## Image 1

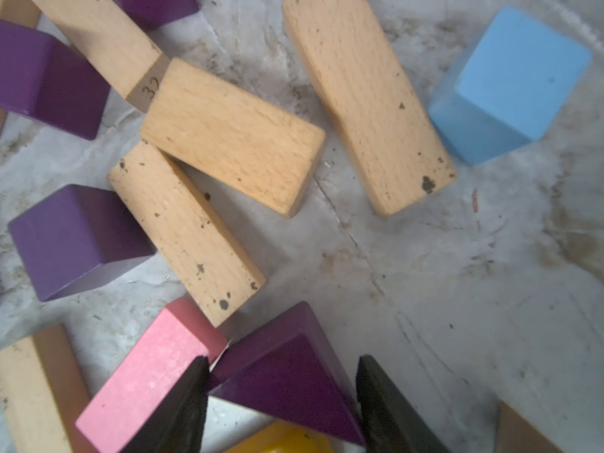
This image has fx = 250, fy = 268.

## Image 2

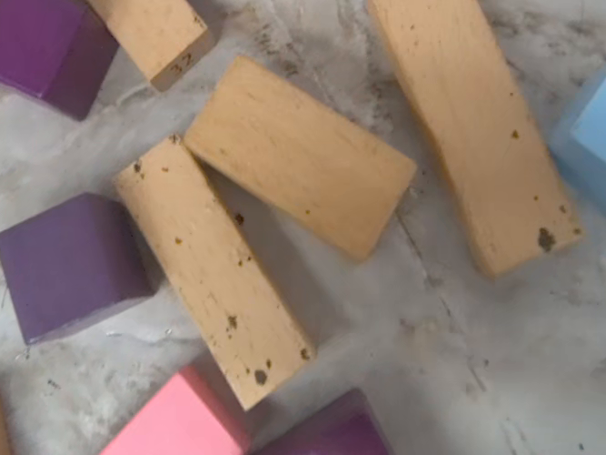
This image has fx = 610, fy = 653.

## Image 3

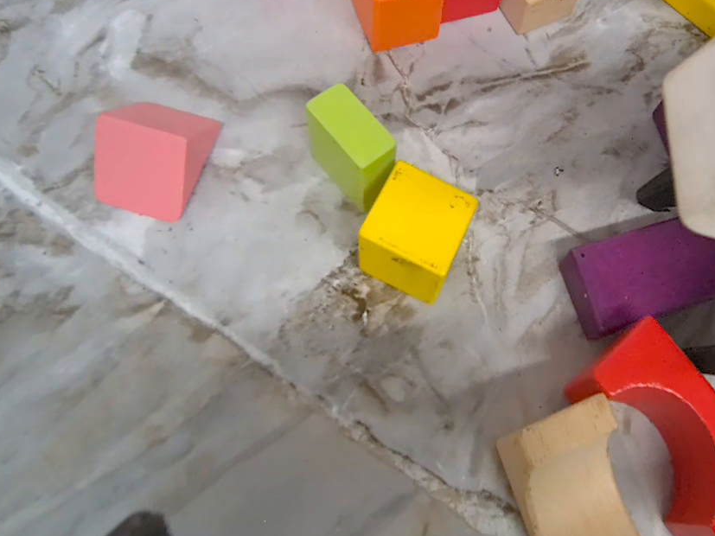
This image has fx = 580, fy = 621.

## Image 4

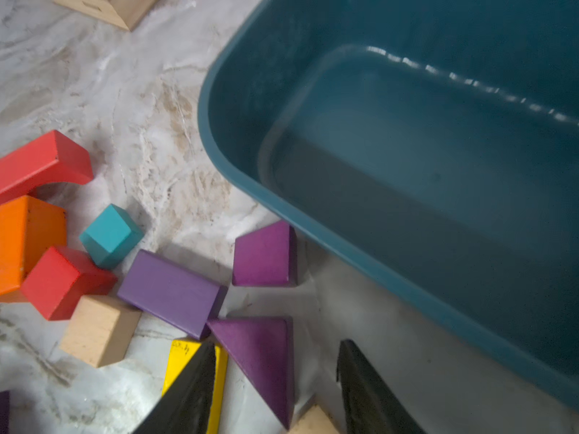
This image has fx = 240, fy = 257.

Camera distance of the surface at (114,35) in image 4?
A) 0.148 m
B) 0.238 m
B
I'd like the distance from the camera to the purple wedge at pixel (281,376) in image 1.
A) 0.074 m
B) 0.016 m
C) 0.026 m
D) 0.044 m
A
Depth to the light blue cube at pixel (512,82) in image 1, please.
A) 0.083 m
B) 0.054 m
A
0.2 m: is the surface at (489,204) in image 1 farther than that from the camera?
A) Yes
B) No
B
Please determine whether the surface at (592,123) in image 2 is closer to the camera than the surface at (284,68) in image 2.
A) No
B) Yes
B
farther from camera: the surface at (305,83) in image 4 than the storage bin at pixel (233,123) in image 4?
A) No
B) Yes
B
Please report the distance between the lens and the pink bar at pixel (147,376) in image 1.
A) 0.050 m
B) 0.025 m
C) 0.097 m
C
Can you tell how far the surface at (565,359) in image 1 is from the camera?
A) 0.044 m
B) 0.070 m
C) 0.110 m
C
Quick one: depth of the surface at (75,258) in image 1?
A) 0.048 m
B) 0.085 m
B
